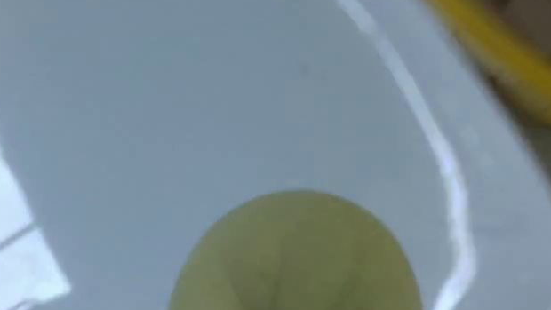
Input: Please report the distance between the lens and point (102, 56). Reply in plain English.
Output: By my estimate, point (102, 56) is 0.296 m from the camera.
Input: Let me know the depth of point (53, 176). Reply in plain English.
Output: The camera is separated from point (53, 176) by 0.299 m.
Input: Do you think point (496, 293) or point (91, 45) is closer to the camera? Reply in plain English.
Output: Of the two, point (496, 293) and point (91, 45), the one nearest the camera is point (496, 293).
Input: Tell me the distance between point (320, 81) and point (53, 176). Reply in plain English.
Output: The distance of point (320, 81) from point (53, 176) is about 0.106 m.
